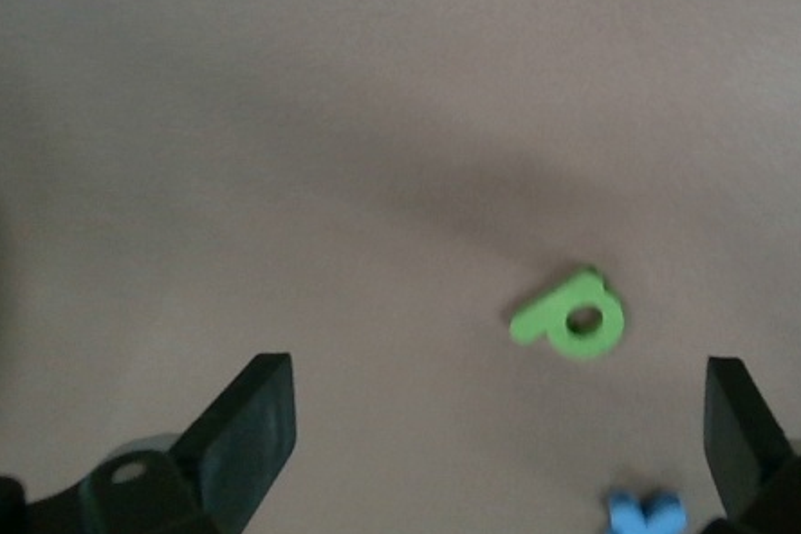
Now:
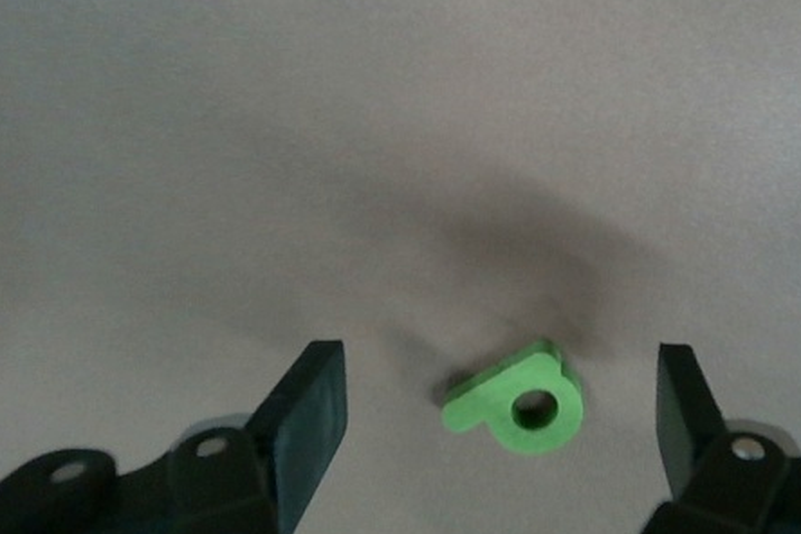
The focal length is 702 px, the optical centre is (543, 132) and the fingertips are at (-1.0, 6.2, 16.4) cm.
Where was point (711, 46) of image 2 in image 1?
[711, 19]
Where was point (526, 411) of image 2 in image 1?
[577, 322]
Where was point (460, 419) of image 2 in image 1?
[524, 331]
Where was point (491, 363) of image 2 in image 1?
[545, 284]
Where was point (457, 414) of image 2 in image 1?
[521, 326]
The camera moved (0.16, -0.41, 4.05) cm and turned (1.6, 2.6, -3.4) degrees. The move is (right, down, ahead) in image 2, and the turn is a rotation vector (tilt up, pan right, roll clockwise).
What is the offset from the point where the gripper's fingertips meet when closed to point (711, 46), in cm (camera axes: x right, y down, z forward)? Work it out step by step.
Same point in image 1: (711, 19)
Lens distortion: small
With the camera's turn undone = (711, 19) rotated by (-1.6, -2.6, 3.4) degrees = (683, 49)
Shift in x = 683 - 711 = -28 px
Pixels from centre = 683 - 543 = 140 px
Depth = (focal length * move right - pixels from centre * move ahead) / shift = (702 * 0.16 - 140 * 4.05) / (-28) = (112.32 - 567) / (-28) = -454.68 / (-28) = 16.2 cm
Right of the camera = (x - centre x) * depth / focal length = (711 - 543) * 16.2 / 702 = 3.9 cm
Down from the camera = (y - centre y) * depth / focal length = (46 - 132) * 16.2 / 702 = -2.0 cm
Offset = (right, down, depth) - fingertips = (3.9, -2.0, 16.2) - (-1.0, 6.2, 16.4) = (4.9, -8.2, -0.2) cm
Would closing now pinch that exact spot? no
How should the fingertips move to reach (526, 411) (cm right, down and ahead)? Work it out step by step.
Same point in image 1: (577, 322)
Lens distortion: small
With the camera's turn undone = (577, 322) rotated by (-1.6, -2.6, 3.4) degrees = (533, 344)
Shift in y = 344 - 411 = -67 px
Pixels from centre = 344 - 132 = 212 px
Depth = (focal length * move down - pixels from centre * move ahead) / shift = (702 * (-0.41) - 212 * 4.05) / (-67) = (-287.82 - 858.6) / (-67) = -1146.42 / (-67) = 17.1 cm
Right of the camera = (x - centre x) * depth / focal length = (526 - 543) * 17.1 / 702 = -0.4 cm
Down from the camera = (y - centre y) * depth / focal length = (411 - 132) * 17.1 / 702 = 6.8 cm
Offset = (right, down, depth) - fingertips = (-0.4, 6.8, 17.1) - (-1.0, 6.2, 16.4) = (0.6, 0.6, 0.7) cm
Would closing now pinch that exact spot? maybe
